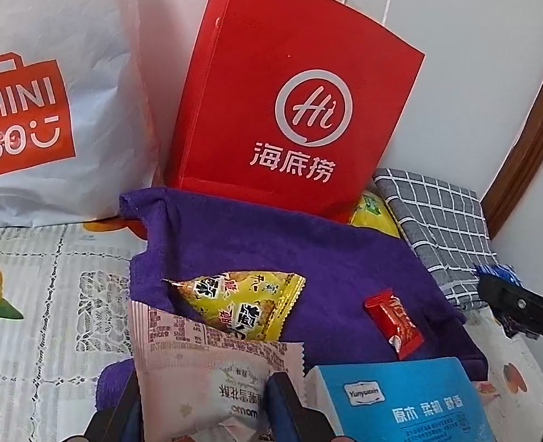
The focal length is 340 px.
Question: Can you see the yellow triangular packet? (yes/no)
Answer: Yes

Question: Work out whether the spot at pixel (386, 305) or the spot at pixel (298, 380) is the more distant one.
Answer: The spot at pixel (386, 305)

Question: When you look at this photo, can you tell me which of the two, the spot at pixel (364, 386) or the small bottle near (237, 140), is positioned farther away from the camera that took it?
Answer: I can't find the small bottle in this picture.

Question: So how far away from us is the spot at pixel (258, 309) in this picture (centimeters)?
Answer: 22.1 cm

Question: Any small red packet in view? (yes/no)
Answer: Yes

Question: Give the pixel coordinates of a pale pink snack packet.
Answer: (198, 381)

